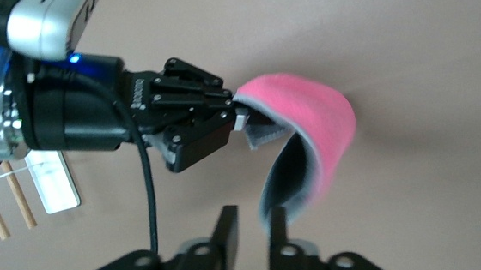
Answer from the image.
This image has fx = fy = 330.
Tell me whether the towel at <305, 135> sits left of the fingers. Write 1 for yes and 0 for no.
0

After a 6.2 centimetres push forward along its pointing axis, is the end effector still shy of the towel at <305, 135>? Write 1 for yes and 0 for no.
1

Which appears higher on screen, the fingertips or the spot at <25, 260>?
the fingertips

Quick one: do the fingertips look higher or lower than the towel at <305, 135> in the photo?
lower

